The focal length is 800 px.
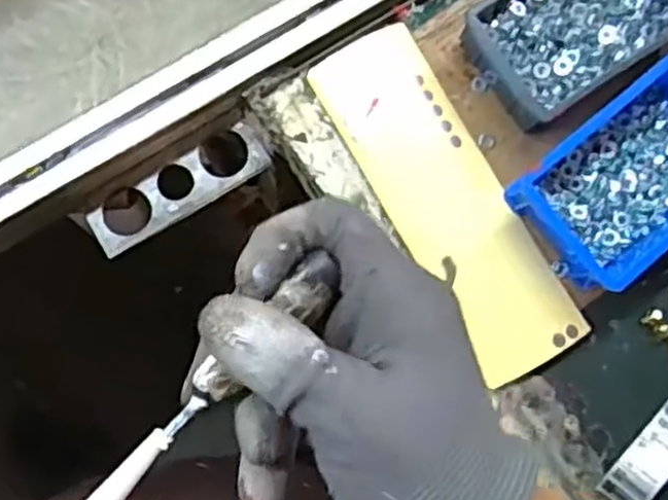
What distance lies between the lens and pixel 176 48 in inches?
23.13

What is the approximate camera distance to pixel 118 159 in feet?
1.962

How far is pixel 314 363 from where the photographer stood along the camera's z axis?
0.755 feet

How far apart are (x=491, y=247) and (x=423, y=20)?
0.174 m

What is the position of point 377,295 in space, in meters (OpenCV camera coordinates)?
(0.013, 0.014, 0.244)

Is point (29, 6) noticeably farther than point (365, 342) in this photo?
Yes

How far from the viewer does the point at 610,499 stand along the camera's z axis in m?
0.556

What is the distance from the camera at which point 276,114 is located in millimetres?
572

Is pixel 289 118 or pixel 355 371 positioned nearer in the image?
pixel 355 371

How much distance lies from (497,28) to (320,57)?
126 mm

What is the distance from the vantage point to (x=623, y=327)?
0.573 m

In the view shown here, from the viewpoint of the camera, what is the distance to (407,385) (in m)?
0.233

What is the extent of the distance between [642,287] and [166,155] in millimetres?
370

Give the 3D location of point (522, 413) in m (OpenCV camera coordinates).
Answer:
(0.131, 0.113, 0.564)

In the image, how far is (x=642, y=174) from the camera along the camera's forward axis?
0.572 metres

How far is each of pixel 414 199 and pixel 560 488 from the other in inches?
8.66

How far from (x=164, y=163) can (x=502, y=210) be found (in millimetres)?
264

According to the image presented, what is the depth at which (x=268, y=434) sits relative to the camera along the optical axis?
0.252m

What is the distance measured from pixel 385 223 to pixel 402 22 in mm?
150

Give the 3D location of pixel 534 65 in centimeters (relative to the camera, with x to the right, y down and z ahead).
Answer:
(13.9, -12.9, 55.4)
